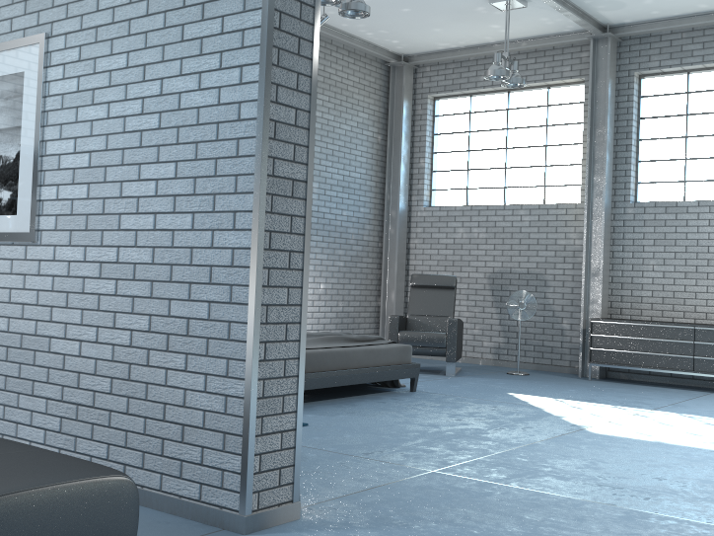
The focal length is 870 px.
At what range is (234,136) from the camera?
345 cm

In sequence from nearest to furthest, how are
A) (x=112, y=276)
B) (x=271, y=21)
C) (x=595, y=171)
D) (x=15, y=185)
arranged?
(x=271, y=21)
(x=112, y=276)
(x=15, y=185)
(x=595, y=171)

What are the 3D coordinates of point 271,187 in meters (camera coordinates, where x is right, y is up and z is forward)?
(-0.33, 0.32, 3.41)

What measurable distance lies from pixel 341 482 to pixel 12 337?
1767mm

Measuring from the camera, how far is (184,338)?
3.58 metres

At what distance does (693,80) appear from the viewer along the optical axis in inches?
383

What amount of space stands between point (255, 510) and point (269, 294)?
833 millimetres

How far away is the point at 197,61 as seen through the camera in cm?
360

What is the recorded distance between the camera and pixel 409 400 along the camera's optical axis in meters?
7.35

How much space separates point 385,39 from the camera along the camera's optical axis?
35.7 feet

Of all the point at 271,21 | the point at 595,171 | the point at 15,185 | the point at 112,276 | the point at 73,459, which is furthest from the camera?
the point at 595,171

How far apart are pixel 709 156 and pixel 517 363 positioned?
313 cm

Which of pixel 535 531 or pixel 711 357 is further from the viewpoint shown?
pixel 711 357

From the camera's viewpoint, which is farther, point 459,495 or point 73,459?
point 459,495

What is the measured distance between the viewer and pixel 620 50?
32.9 feet

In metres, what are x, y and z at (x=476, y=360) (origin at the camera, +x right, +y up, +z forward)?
(1.51, -1.17, 11.02)

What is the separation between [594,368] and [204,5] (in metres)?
7.44

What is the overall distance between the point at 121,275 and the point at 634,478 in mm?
2825

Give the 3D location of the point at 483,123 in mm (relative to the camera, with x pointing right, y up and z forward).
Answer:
(1648, 1872, 11323)

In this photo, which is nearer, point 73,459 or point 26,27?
point 73,459

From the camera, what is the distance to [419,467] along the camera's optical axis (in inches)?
184

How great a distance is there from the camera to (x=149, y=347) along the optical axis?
3.71 metres

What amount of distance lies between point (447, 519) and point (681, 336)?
6.12 meters
